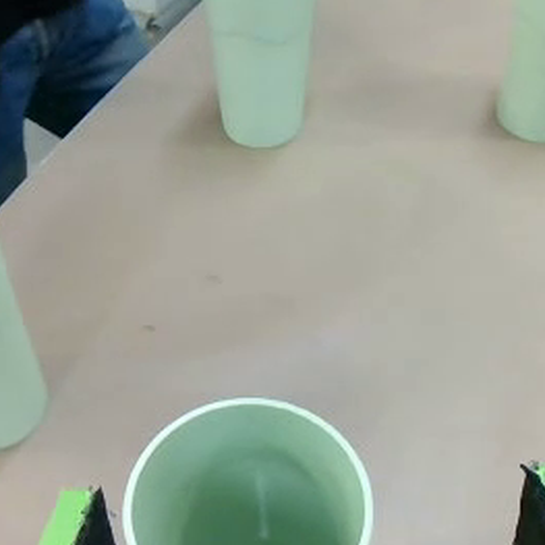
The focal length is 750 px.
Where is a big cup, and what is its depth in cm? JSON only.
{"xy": [247, 25], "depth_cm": 50.3}
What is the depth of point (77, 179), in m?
0.591
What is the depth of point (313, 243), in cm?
54.2
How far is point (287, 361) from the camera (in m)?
0.480
